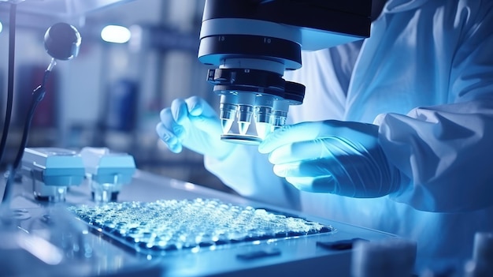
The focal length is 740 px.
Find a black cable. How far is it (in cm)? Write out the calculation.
Location: (29, 118)
Opposite edges: (14, 170), (46, 70)
Apparent size = sqrt((46 - 14)^2 + (170 - 70)^2) = 105 px
Real size: about 12.7 cm
Depth = focal length * real size / apparent size = 740 * 12.7 / 105 = 89.5 cm
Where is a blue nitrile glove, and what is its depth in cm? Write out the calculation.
Location: (332, 158)
Opposite edges: (261, 144), (398, 174)
Apparent size = sqrt((398 - 261)^2 + (174 - 144)^2) = 140 px
Real size: about 16.4 cm
Depth = focal length * real size / apparent size = 740 * 16.4 / 140 = 86.7 cm
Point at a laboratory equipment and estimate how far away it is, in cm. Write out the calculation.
Location: (51, 172)
Opposite edges: (20, 170), (83, 174)
Apparent size = sqrt((83 - 20)^2 + (174 - 170)^2) = 63 px
Real size: about 7.8 cm
Depth = focal length * real size / apparent size = 740 * 7.8 / 63 = 91.6 cm
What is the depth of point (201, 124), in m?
1.06
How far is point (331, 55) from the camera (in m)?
1.07
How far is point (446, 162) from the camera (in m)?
0.80
